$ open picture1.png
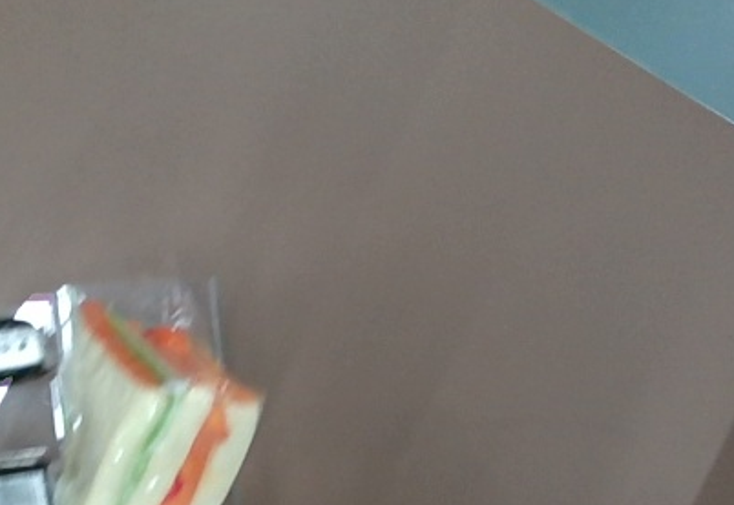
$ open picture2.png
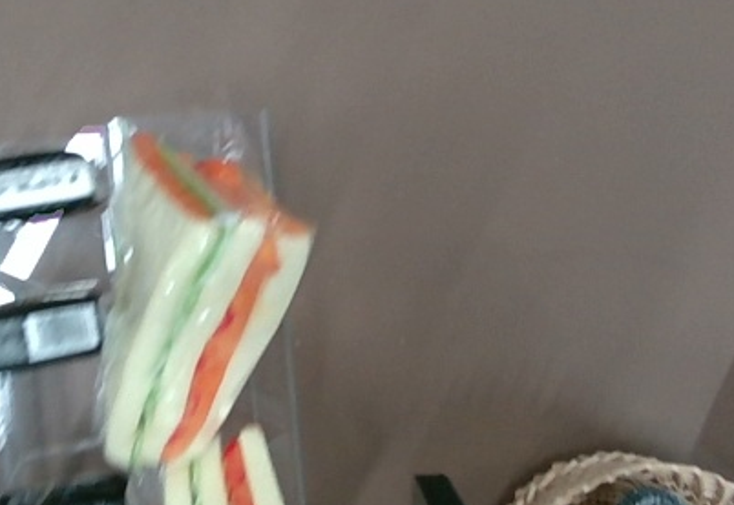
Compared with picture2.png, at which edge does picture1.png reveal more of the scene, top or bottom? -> top
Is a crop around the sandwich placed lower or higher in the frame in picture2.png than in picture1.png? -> higher
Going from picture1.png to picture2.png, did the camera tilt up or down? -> down
